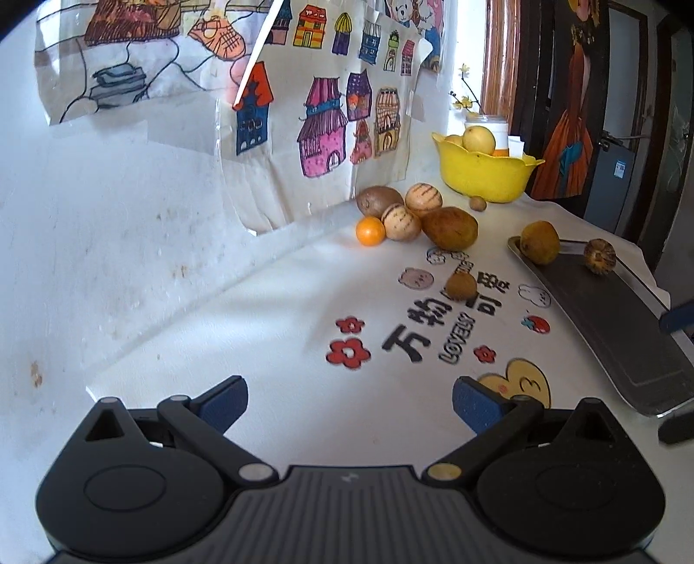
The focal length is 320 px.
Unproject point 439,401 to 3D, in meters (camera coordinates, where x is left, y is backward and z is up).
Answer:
(-0.058, -0.194, -0.066)

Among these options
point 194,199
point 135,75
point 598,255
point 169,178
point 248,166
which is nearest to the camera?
point 135,75

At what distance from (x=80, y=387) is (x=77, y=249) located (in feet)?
0.344

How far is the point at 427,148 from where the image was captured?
0.562 metres

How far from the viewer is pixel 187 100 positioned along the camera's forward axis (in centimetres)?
17.6

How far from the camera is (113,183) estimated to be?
0.519 ft

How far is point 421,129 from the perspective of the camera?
1.687 feet

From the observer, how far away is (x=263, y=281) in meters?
0.290

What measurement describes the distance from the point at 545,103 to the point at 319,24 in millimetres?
830

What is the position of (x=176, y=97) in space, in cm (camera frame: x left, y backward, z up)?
(12.2, -16.8, 14.1)

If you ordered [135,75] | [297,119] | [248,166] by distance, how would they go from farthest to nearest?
[297,119] > [248,166] > [135,75]

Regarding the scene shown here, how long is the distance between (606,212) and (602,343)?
1821 millimetres

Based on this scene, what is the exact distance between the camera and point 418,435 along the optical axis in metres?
0.174

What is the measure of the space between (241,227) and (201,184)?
2.41 inches

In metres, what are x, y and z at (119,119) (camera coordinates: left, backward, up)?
(0.147, -0.141, 0.115)

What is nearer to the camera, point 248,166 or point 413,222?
point 248,166

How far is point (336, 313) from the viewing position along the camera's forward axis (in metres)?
0.262

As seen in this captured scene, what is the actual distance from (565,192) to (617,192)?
837 millimetres

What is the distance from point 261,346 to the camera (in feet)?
0.738

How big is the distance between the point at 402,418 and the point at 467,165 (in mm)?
455

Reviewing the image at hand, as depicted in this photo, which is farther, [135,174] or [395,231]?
[395,231]

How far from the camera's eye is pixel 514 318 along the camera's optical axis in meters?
0.268

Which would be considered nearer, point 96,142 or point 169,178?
point 96,142
